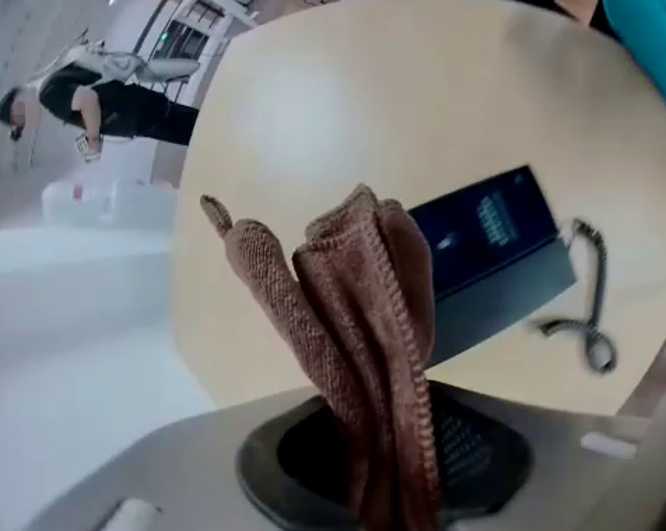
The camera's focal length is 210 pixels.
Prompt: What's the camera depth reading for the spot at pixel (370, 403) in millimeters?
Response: 78 millimeters

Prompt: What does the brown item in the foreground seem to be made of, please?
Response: Soft, textured fabric

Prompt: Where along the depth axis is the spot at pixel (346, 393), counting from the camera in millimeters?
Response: 78 millimeters

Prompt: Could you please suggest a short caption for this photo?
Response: A brown cloth is held up in front of a pale table, with a person in the background.

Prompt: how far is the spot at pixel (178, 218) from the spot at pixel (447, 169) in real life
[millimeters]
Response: 617 millimeters

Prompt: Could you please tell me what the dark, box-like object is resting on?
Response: The pale tabletop

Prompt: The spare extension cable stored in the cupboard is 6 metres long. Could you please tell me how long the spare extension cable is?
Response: The spare extension cable is 6 metres long.

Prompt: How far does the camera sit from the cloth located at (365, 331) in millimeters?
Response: 81 millimeters

